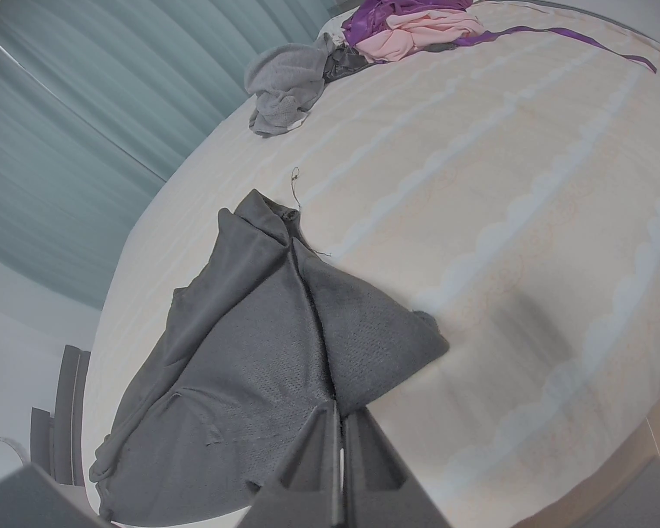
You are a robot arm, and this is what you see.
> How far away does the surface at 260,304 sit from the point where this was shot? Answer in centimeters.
15.4 cm
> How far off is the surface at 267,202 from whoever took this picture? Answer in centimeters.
22.4 cm
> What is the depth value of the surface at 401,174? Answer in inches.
6.8 in
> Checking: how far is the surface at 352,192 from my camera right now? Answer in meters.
0.190 m
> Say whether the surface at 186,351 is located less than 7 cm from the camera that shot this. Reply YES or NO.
NO
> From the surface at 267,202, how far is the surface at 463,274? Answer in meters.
0.189 m
